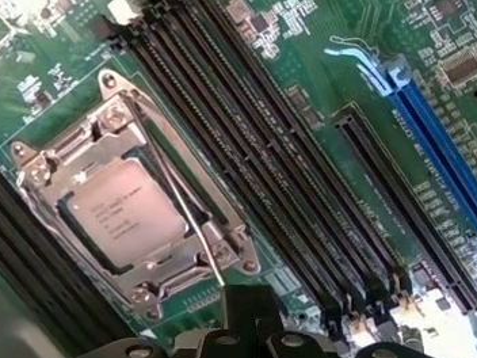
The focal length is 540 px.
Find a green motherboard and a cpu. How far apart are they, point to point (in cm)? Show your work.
Green motherboard: at (18, 56), depth: about 21.5 cm
Cpu: at (129, 217), depth: about 22.1 cm
Offset across the image: about 7.9 cm
Depth offset = 22.1 - 21.5 = 0.6 cm
Distance = sqrt(offset across the image^2 + depth offset^2) = sqrt(7.9^2 + 0.6^2) = 7.9 cm
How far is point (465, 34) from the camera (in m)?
0.172
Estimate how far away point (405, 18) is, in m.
0.174
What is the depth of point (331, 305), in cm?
21.7
